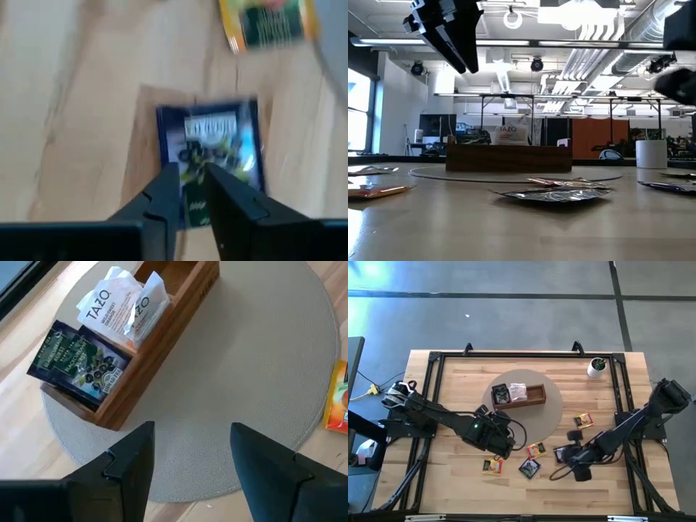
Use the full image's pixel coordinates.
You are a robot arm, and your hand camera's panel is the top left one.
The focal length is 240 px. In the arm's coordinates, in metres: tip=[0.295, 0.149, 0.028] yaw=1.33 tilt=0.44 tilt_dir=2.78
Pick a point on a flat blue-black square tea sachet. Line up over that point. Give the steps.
Flat blue-black square tea sachet: pixel (210, 156)
Where the gripper would land: (187, 166)
Offset right in the picture ≈ 0.014 m
Offset up in the picture ≈ 0.006 m
Picture right, in the arm's axes = (cos(yaw), sin(yaw)) = (cos(1.33), sin(1.33)) = (0.238, 0.971)
Picture up, in the arm's axes = (-sin(yaw), cos(yaw)) = (-0.971, 0.238)
Move = offset right * picture right + offset up * picture up = 0.014 * (0.238, 0.971) + 0.006 * (-0.971, 0.238) = (-0.002, 0.015) m
Goal = tip + move = (0.295, 0.149) + (-0.002, 0.015) = (0.293, 0.164) m
Length of the move = sqrt((-0.002)^2 + 0.015^2) = 0.015 m
Lined up to begin with (within 0.02 m)? 0.015 < 0.02, so yes
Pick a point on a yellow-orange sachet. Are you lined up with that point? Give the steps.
Yellow-orange sachet: pixel (267, 21)
Where the gripper would land: (187, 166)
Offset right in the picture ≈ 0.053 m
Offset up in the picture ≈ 0.093 m
Picture right, in the arm's axes = (cos(yaw), sin(yaw)) = (cos(1.33), sin(1.33)) = (0.238, 0.971)
Picture up, in the arm's axes = (-sin(yaw), cos(yaw)) = (-0.971, 0.238)
Move = offset right * picture right + offset up * picture up = 0.053 * (0.238, 0.971) + 0.093 * (-0.971, 0.238) = (-0.078, 0.074) m
Goal = tip + move = (0.295, 0.149) + (-0.078, 0.074) = (0.217, 0.223) m
Length of the move = sqrt((-0.078)^2 + 0.074^2) = 0.108 m
Lined up (within 0.02 m)? 0.108 >= 0.02, so no
